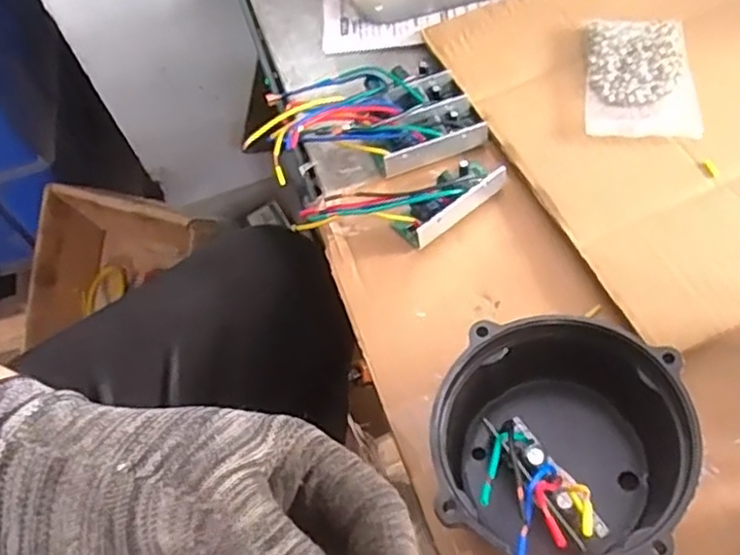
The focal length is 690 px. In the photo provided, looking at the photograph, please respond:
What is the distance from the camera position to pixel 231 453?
22.4 cm

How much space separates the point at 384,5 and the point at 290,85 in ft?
0.347

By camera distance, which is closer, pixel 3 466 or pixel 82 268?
pixel 3 466

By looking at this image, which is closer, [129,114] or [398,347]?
[398,347]

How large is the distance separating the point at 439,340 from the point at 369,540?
0.243 m

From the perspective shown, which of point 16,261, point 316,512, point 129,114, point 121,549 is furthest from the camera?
point 16,261

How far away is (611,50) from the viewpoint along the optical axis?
537 millimetres

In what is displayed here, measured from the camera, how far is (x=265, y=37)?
656mm

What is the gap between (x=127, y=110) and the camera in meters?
0.890

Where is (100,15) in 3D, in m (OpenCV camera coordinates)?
(-0.290, -0.282, 0.777)

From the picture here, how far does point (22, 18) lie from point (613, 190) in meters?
0.637

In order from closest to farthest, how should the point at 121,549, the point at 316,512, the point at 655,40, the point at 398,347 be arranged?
the point at 121,549
the point at 316,512
the point at 398,347
the point at 655,40

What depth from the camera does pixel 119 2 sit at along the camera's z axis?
77.3 centimetres

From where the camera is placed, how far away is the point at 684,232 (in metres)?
0.453

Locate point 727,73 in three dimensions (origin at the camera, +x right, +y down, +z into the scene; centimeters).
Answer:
(26.9, -15.2, 51.8)

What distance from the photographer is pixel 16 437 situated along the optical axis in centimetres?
22.7

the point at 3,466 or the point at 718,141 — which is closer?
the point at 3,466

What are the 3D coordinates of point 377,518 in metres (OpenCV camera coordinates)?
(0.003, 0.079, 0.221)

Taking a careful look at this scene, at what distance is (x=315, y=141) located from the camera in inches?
21.33

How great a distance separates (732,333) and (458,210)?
0.192m

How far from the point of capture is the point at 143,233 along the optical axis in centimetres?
94.5

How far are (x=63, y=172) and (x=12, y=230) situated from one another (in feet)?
0.419

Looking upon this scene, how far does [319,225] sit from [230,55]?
1.543 feet
